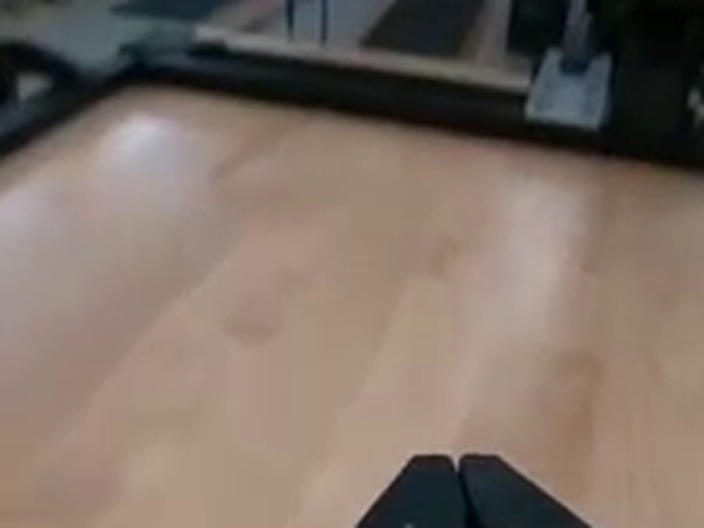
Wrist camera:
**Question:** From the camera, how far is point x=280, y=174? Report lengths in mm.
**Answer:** 665

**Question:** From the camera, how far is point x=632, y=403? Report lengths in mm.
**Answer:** 446

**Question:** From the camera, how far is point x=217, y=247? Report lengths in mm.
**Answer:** 556

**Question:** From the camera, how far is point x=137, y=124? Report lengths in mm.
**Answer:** 728

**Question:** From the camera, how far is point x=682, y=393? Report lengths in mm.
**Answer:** 459

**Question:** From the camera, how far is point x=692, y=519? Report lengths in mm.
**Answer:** 375

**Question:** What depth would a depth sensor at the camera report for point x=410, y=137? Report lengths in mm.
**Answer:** 759

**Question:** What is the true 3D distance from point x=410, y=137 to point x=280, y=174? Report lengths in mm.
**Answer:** 131

